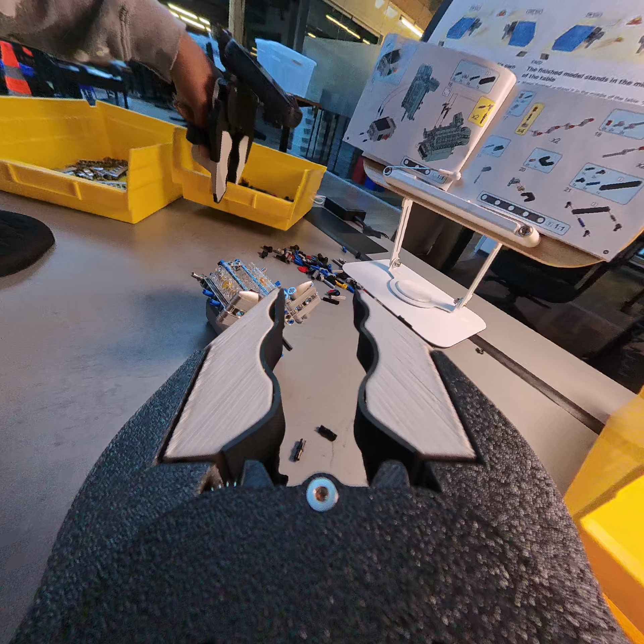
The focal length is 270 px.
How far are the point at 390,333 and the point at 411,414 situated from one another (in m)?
0.037

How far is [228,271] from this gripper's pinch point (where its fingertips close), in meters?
0.144

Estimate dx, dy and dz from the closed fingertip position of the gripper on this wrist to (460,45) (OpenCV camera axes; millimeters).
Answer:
(175, -335, 189)

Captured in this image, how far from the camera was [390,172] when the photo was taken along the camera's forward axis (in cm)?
37.6

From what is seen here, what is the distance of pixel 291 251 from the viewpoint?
0.473m

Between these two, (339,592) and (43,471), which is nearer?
(339,592)

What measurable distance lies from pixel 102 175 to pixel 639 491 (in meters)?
0.845

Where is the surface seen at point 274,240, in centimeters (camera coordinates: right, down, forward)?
(-8.7, -14.8, 49.3)

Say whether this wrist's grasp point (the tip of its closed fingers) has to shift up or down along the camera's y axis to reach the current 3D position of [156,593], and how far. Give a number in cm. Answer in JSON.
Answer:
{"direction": "down", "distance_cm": 5.5}

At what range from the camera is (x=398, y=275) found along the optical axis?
0.497 meters

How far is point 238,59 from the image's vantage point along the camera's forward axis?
1.094 ft

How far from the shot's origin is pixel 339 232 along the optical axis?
2.019ft

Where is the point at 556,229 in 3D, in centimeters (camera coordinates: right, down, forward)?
(24.2, -9.5, 27.9)

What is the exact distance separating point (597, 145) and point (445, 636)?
402mm

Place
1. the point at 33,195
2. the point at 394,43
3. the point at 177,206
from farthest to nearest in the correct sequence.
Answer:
the point at 177,206
the point at 33,195
the point at 394,43

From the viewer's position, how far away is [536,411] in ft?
1.042

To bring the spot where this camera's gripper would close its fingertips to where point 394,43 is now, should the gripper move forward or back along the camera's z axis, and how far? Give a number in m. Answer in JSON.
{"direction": "forward", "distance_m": 0.187}

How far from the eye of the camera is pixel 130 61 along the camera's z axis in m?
0.332

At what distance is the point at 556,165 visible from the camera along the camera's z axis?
0.919 feet

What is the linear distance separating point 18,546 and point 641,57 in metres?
0.587

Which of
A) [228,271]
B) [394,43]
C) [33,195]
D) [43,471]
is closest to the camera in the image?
[43,471]

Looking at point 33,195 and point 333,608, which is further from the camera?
point 33,195

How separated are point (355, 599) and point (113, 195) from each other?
486 millimetres

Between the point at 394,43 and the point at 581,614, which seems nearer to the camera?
the point at 581,614

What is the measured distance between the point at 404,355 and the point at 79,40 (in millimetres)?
480

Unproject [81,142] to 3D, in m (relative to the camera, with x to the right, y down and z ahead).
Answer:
(-0.449, -0.335, 0.504)

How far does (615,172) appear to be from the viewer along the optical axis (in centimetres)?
25.7
